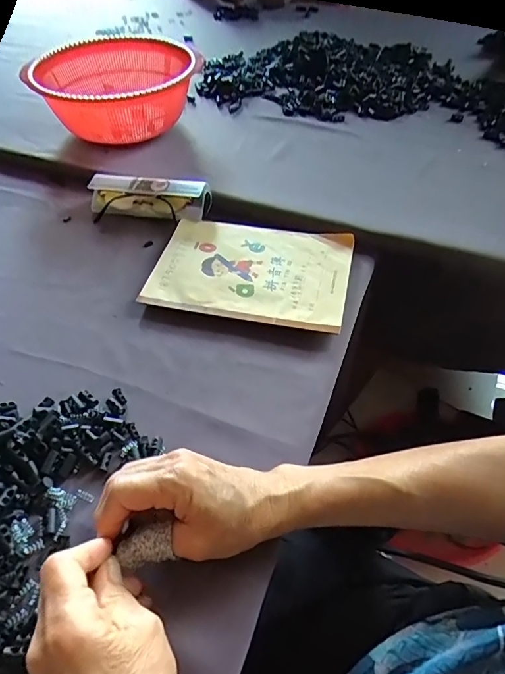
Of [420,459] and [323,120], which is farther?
[323,120]

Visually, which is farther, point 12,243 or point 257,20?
point 257,20

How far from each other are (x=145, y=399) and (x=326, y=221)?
0.964 feet

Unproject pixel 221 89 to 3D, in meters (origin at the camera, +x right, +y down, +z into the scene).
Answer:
(-0.053, -0.421, 0.762)

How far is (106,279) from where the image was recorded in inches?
19.83

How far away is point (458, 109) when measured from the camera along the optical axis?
728mm

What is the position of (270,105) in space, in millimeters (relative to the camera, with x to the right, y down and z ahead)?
(30, -392, 757)

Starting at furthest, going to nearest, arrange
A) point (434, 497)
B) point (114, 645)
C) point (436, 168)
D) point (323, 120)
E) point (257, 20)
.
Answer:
point (257, 20) → point (323, 120) → point (436, 168) → point (434, 497) → point (114, 645)

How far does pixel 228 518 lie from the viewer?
0.902 feet

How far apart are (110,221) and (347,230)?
0.30 m

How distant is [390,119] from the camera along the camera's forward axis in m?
0.71

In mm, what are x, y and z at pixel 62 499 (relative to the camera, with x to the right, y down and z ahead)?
(-144, 123, 335)

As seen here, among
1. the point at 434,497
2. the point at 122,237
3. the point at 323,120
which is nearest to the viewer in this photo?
the point at 434,497

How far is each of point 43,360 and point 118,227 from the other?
22.3cm

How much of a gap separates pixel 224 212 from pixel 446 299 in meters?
0.29

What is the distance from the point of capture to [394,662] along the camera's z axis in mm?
287

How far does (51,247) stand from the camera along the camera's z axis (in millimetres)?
540

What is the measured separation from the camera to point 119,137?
0.68 m

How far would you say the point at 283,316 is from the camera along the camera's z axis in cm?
44.4

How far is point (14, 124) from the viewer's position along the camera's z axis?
723 mm

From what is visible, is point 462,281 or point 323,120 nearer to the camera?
point 462,281

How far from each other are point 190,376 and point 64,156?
44.3cm

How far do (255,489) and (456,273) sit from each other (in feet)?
1.17
